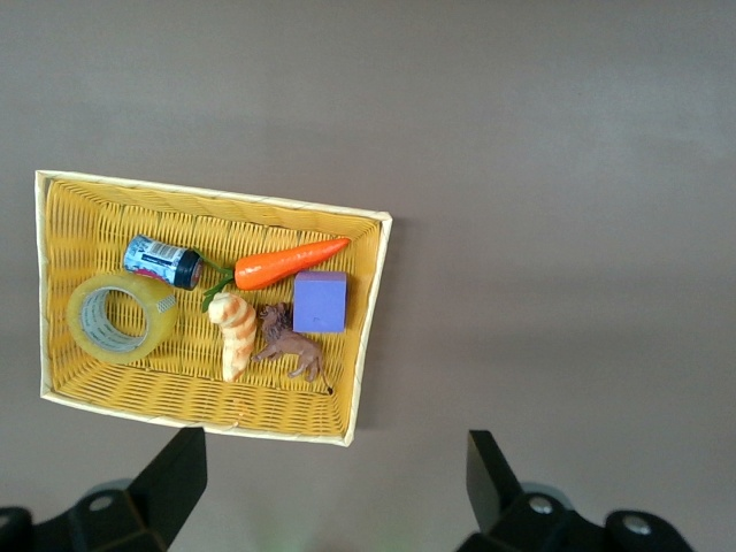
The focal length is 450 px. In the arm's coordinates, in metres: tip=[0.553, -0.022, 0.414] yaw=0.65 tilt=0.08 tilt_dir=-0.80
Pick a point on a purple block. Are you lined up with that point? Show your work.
Purple block: pixel (320, 292)
Spot straight below the gripper: (355, 262)
Offset right in the picture ~ -0.041 m
Offset up in the picture ~ -0.026 m
Picture right, in the arm's axes = (cos(yaw), sin(yaw)) = (cos(0.65), sin(0.65)) = (0.796, 0.605)
Picture up, in the arm's axes = (-sin(yaw), cos(yaw)) = (-0.605, 0.796)
Move = offset right * picture right + offset up * picture up = -0.041 * (0.796, 0.605) + (-0.026) * (-0.605, 0.796) = (-0.017, -0.046) m
Target = tip + move = (0.553, -0.022) + (-0.017, -0.046) = (0.536, -0.068) m
Distance to move = sqrt((-0.017)**2 + (-0.046)**2) = 0.049 m
Lined up (within 0.02 m)? 0.049 >= 0.02, so no
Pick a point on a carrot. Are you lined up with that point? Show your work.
Carrot: pixel (259, 270)
Spot straight below the gripper: (355, 262)
Offset right in the picture ~ -0.115 m
Offset up in the picture ~ -0.004 m
Picture right, in the arm's axes = (cos(yaw), sin(yaw)) = (cos(0.65), sin(0.65)) = (0.796, 0.605)
Picture up, in the arm's axes = (-sin(yaw), cos(yaw)) = (-0.605, 0.796)
Move = offset right * picture right + offset up * picture up = -0.115 * (0.796, 0.605) + (-0.004) * (-0.605, 0.796) = (-0.089, -0.073) m
Target = tip + move = (0.553, -0.022) + (-0.089, -0.073) = (0.464, -0.095) m
Distance to move = sqrt((-0.089)**2 + (-0.073)**2) = 0.115 m
Lined up (within 0.02 m)? 0.115 >= 0.02, so no
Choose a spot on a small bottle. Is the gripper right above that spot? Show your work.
Small bottle: pixel (175, 265)
Spot straight below the gripper: (355, 262)
Offset right in the picture ~ -0.210 m
Offset up in the picture ~ 0.006 m
Picture right, in the arm's axes = (cos(yaw), sin(yaw)) = (cos(0.65), sin(0.65)) = (0.796, 0.605)
Picture up, in the arm's axes = (-sin(yaw), cos(yaw)) = (-0.605, 0.796)
Move = offset right * picture right + offset up * picture up = -0.210 * (0.796, 0.605) + 0.006 * (-0.605, 0.796) = (-0.171, -0.122) m
Target = tip + move = (0.553, -0.022) + (-0.171, -0.122) = (0.382, -0.144) m
Distance to move = sqrt((-0.171)**2 + (-0.122)**2) = 0.210 m
Lined up (within 0.02 m)? 0.210 >= 0.02, so no
